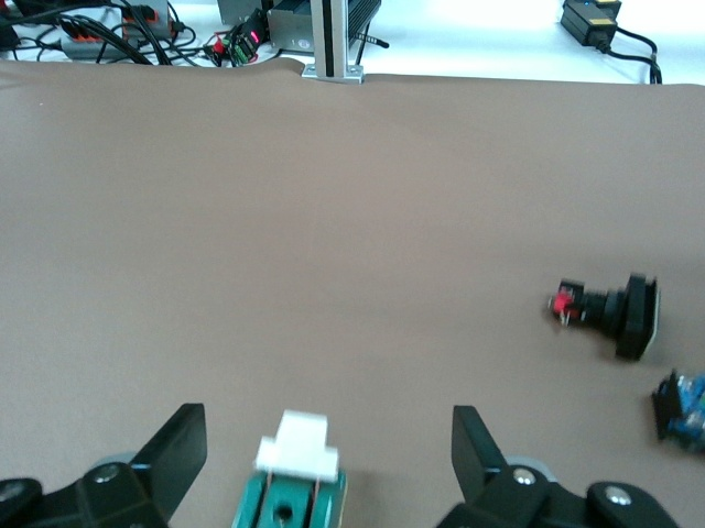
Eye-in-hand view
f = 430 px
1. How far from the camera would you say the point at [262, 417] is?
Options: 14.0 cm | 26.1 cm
26.1 cm
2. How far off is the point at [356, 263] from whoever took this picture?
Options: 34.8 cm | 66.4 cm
34.8 cm
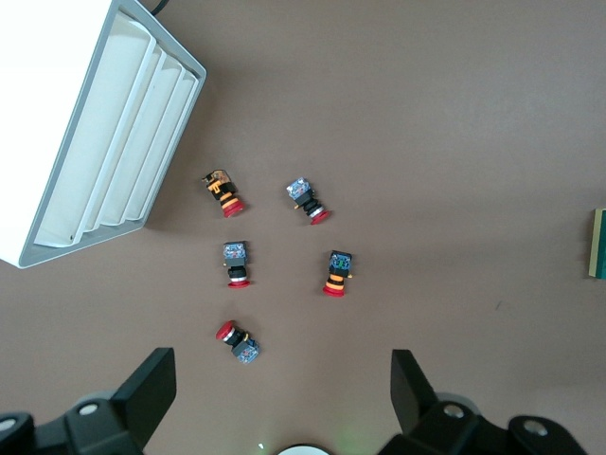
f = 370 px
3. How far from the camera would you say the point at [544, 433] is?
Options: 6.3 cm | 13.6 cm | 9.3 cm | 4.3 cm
9.3 cm
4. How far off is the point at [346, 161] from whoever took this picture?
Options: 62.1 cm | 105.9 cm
62.1 cm
